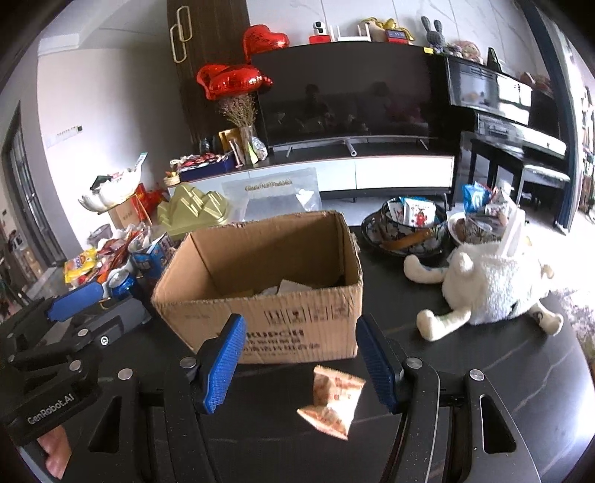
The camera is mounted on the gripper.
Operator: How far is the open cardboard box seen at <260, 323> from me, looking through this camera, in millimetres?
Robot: 226 mm
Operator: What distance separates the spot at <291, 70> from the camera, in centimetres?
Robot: 110.8 cm
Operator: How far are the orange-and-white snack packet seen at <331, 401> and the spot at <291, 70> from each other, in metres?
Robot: 1.621 m
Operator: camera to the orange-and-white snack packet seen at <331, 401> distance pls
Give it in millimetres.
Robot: 212 mm
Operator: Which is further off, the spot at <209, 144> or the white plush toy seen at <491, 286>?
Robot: the spot at <209, 144>
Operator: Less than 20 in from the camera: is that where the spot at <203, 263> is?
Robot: yes
